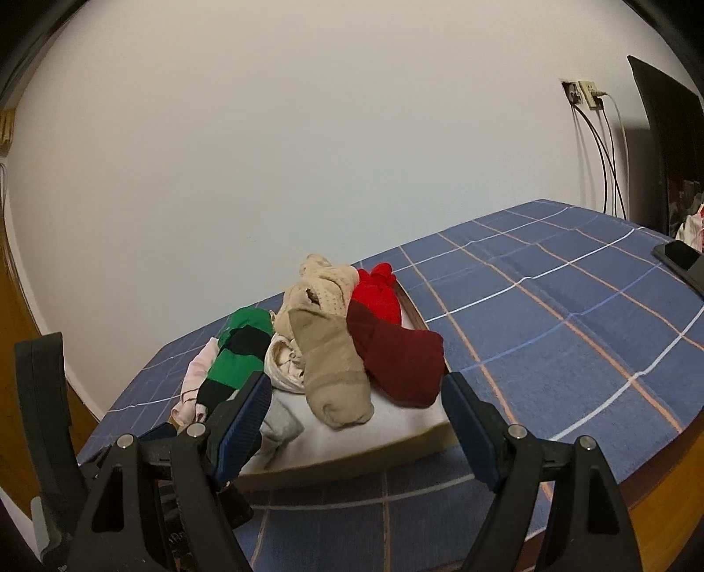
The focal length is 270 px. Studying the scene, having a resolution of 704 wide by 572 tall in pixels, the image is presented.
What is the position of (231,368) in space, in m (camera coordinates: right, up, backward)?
(-0.120, -0.064, -0.234)

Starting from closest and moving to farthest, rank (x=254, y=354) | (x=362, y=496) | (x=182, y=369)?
(x=362, y=496)
(x=254, y=354)
(x=182, y=369)

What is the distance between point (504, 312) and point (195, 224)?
0.585 meters

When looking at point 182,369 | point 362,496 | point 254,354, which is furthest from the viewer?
point 182,369

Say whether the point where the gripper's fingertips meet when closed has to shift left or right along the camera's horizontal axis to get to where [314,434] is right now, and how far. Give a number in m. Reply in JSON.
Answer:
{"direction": "left", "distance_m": 0.036}

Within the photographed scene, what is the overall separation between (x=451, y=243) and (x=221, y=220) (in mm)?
466

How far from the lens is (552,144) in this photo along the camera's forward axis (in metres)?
0.515

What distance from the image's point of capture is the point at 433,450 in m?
0.151

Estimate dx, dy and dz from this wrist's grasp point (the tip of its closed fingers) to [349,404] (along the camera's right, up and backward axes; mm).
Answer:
(-6, -35, -50)

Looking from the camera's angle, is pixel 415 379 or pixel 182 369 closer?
pixel 415 379

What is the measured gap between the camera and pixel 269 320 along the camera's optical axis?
0.306 metres

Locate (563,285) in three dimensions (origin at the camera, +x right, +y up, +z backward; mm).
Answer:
(228, 17, -234)

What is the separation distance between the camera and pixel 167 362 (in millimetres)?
470

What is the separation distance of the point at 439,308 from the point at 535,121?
0.654 m

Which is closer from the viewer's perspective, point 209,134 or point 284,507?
point 284,507

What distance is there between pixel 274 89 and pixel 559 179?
77.4 centimetres

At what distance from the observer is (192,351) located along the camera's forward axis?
1.546 ft

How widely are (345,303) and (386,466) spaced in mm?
147

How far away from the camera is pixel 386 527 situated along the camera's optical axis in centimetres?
11.6

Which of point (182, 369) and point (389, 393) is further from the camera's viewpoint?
point (182, 369)

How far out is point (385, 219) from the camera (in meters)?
0.562

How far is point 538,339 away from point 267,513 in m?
0.256

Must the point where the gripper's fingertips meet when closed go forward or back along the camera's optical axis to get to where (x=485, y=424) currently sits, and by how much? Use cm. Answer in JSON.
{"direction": "back", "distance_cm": 5.4}

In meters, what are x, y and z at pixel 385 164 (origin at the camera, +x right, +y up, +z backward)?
(0.060, 0.286, -0.514)

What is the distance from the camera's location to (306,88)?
419 millimetres

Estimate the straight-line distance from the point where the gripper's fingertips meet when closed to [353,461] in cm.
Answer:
6.6

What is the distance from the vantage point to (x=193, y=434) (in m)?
0.068
